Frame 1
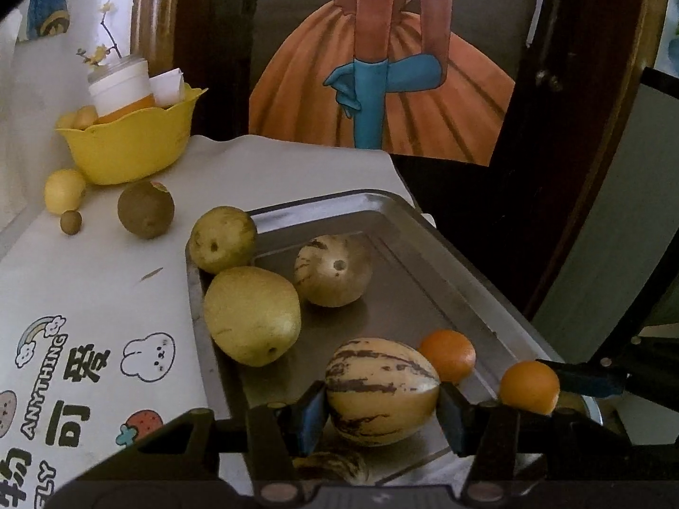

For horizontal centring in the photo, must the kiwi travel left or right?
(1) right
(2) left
1
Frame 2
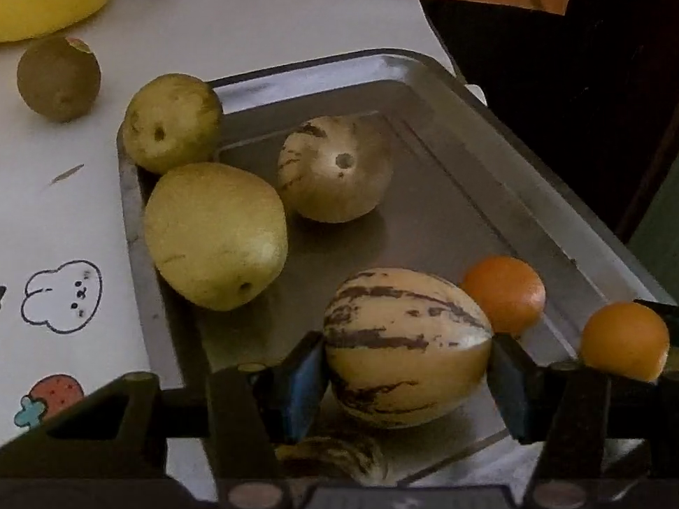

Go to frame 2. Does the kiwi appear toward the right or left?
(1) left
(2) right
1
